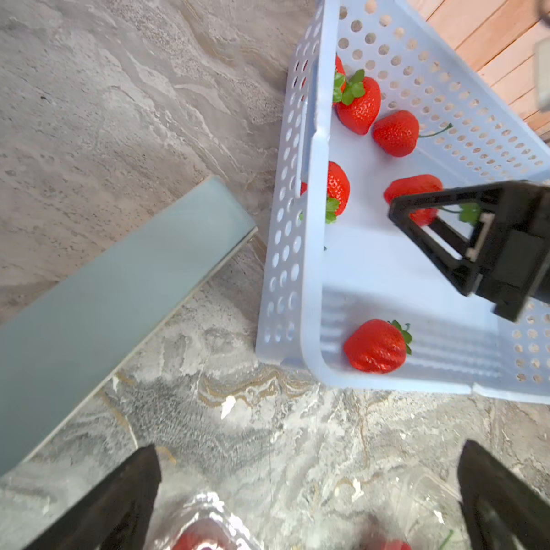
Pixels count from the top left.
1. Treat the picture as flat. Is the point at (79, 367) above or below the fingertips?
above
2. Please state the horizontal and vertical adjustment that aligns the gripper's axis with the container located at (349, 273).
3.5 cm right, then 2.2 cm down
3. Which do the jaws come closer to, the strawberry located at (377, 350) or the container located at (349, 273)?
the strawberry
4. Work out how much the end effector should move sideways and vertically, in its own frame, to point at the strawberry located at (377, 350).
4.9 cm right, then 4.9 cm down
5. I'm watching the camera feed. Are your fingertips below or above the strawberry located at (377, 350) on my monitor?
below
